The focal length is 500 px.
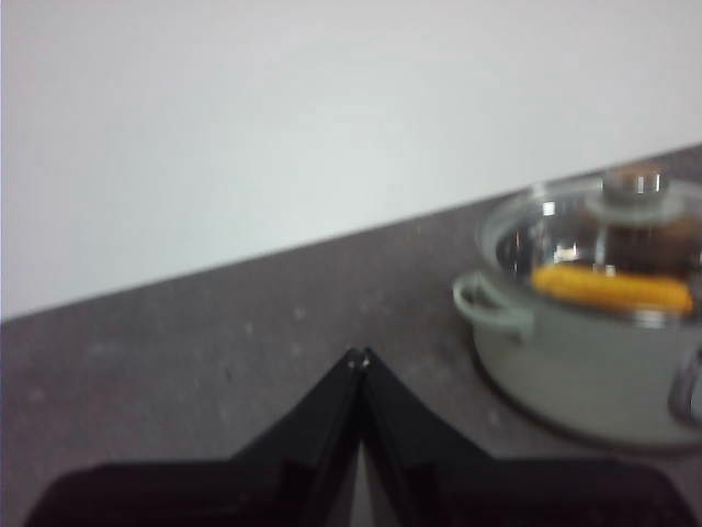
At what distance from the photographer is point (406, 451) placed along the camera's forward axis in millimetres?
81

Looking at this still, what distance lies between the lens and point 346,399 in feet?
0.33

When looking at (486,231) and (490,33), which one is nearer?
(486,231)

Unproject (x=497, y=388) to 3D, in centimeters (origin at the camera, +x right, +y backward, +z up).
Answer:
(12.9, -46.7, -11.6)

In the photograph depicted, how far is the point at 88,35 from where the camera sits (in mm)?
607

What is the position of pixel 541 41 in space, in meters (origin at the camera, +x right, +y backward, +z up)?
(0.282, -0.775, 0.345)

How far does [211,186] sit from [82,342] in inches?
10.46

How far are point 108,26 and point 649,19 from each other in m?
0.81

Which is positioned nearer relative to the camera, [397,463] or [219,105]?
[397,463]

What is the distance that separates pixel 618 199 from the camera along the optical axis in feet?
1.25

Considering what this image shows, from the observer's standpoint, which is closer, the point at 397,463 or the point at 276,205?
the point at 397,463

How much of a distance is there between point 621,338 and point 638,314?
1.9 centimetres

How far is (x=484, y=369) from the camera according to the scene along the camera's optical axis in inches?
19.30

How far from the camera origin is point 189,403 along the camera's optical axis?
0.51m

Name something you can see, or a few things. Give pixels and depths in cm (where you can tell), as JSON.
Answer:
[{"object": "lid", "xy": [598, 236]}, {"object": "yellow corn", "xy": [614, 290], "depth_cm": 43.4}, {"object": "pot", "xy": [581, 362], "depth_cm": 34.6}]

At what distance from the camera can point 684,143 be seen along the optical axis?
3.122ft

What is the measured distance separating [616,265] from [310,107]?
0.46 metres

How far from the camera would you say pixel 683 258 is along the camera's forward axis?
469 mm
